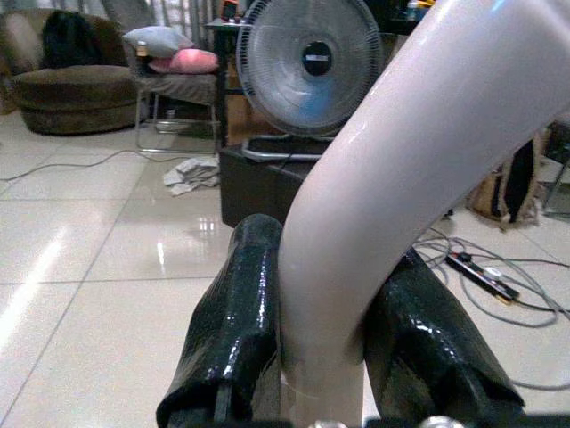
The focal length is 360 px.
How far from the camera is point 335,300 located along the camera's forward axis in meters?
0.066

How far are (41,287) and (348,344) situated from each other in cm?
117.1

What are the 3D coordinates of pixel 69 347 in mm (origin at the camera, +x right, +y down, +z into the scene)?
(-500, 321, 845)

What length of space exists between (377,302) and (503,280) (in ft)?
4.139

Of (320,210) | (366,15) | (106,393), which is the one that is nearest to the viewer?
(320,210)

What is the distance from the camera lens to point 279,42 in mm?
1010

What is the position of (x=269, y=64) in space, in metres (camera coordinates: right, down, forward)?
(-0.040, -0.411, 1.020)

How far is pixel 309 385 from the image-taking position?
0.257 ft

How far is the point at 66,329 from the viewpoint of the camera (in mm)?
887

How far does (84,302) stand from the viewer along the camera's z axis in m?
0.962

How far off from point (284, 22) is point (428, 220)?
107.3 centimetres

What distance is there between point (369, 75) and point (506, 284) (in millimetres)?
750

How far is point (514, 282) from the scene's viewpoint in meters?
1.111

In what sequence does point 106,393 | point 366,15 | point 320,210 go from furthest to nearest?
point 366,15 → point 106,393 → point 320,210

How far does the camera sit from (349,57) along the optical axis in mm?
1052

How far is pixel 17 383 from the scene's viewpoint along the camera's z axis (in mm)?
768

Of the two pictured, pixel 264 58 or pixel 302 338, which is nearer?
pixel 302 338

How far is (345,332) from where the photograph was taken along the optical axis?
0.070 metres

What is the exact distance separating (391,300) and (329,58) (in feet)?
3.514

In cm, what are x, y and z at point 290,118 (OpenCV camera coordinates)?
(2.1, -27.4, 107.5)

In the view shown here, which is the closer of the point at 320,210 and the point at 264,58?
the point at 320,210

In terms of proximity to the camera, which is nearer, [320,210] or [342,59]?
[320,210]

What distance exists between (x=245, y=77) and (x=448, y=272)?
86.1 cm
